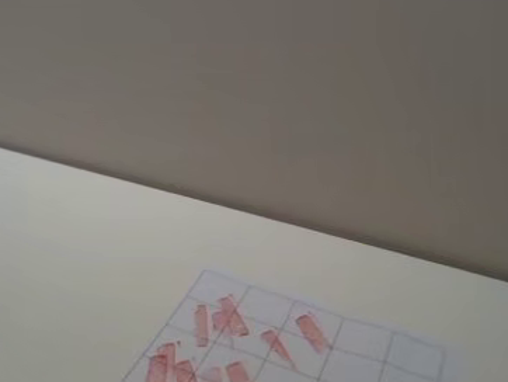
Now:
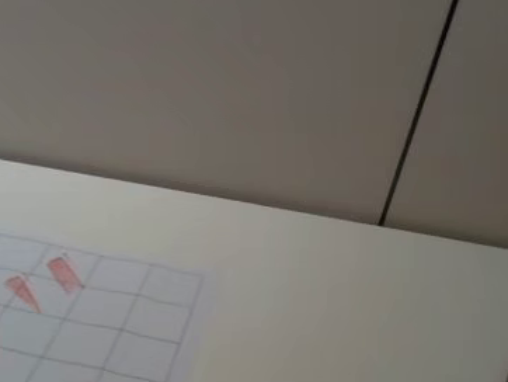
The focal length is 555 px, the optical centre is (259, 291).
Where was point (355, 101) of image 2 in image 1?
out of view
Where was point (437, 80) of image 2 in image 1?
out of view
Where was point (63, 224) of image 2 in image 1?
[306, 281]
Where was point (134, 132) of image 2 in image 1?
[373, 197]
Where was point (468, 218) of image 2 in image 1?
out of view
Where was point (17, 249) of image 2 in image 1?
[268, 303]
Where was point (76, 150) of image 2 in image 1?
[311, 209]
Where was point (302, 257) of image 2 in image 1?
out of view
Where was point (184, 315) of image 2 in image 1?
out of view
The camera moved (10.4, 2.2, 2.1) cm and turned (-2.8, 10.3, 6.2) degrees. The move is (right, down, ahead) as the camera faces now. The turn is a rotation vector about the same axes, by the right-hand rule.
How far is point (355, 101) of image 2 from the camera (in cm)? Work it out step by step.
Same point in image 1: out of view, so can't triangulate
Depth ≈ 40.9 cm
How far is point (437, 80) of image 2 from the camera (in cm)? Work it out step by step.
Same point in image 1: out of view, so can't triangulate
Depth ≈ 39.0 cm
